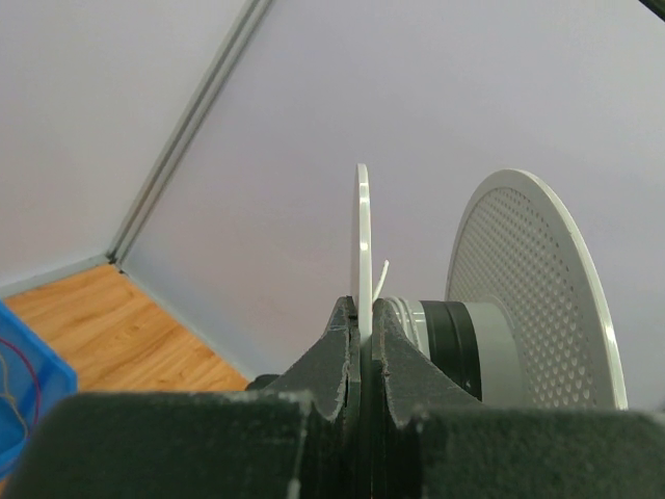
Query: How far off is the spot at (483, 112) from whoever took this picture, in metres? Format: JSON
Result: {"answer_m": 0.734}
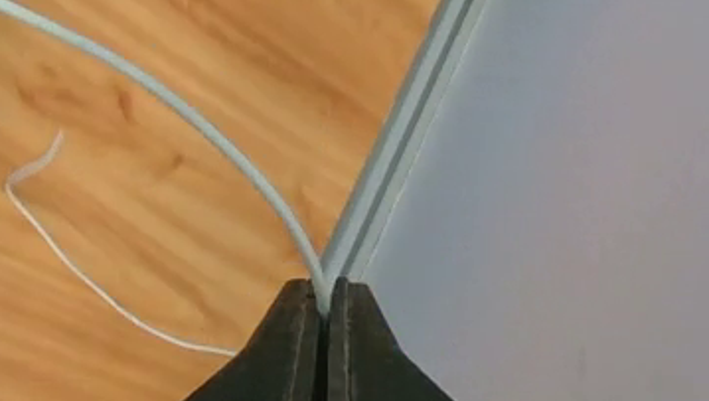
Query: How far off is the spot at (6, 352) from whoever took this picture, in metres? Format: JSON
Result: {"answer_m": 0.368}
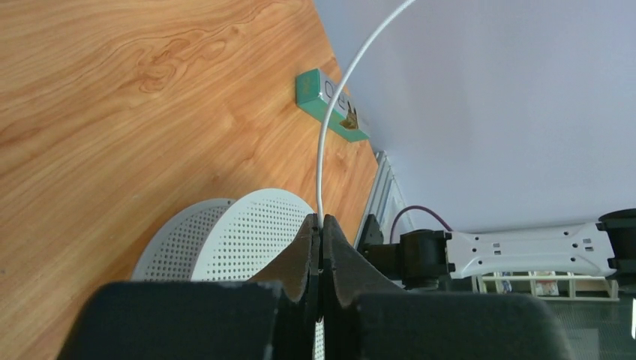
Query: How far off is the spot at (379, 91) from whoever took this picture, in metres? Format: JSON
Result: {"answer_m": 0.709}
